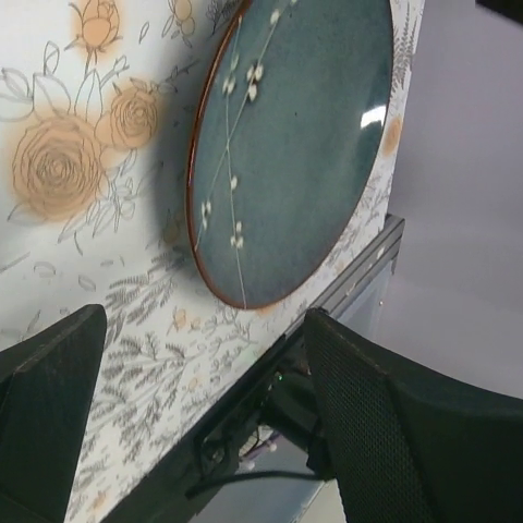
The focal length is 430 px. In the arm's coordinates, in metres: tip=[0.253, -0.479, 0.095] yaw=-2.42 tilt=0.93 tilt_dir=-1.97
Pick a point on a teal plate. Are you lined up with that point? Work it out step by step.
Teal plate: at (290, 122)
Going straight down, the gripper lands at: (74, 253)
Error right in the image: about 0.157 m
Error up in the image: about 0.035 m
Image right, in the arm's axes = (cos(yaw), sin(yaw)) = (cos(-2.42), sin(-2.42)) = (-0.751, -0.661)
Image up, in the arm's axes = (-sin(yaw), cos(yaw)) = (0.661, -0.751)
Move = error right * image right + error up * image up = 0.157 * (-0.751, -0.661) + 0.035 * (0.661, -0.751) = (-0.095, -0.130) m
New position = tip + move = (0.253, -0.479) + (-0.095, -0.130) = (0.158, -0.609) m
Length of the move = sqrt((-0.095)^2 + (-0.130)^2) = 0.161 m
Lined up (within 0.02 m)? 0.161 >= 0.02, so no
